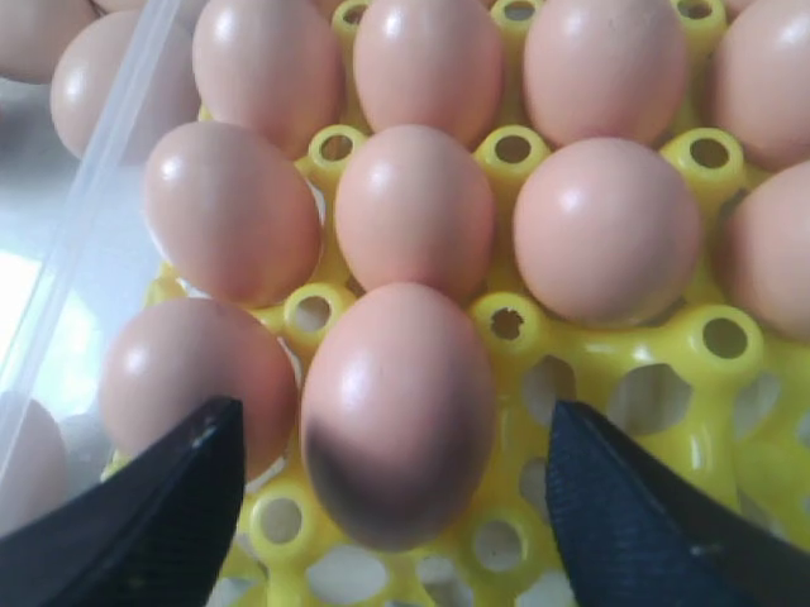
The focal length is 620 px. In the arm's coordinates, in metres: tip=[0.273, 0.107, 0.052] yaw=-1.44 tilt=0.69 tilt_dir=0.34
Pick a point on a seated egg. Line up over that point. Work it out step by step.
Seated egg: pixel (399, 411)
Going straight down, the gripper lands at: (400, 443)
Offset right in the image ~ 0.002 m
Offset up in the image ~ 0.005 m
Image right, in the arm's axes = (cos(yaw), sin(yaw)) = (cos(-1.44), sin(-1.44)) = (0.130, -0.991)
Image up, in the arm's axes = (-sin(yaw), cos(yaw)) = (0.991, 0.130)
Move = offset right * image right + offset up * image up = 0.002 * (0.130, -0.991) + 0.005 * (0.991, 0.130) = (0.005, -0.001) m
New position = tip + move = (0.273, 0.107) + (0.005, -0.001) = (0.278, 0.106) m
Length of the move = sqrt(0.005**2 + (-0.001)**2) = 0.005 m
Lined up already (within 0.02 m)? 0.005 < 0.02, so yes
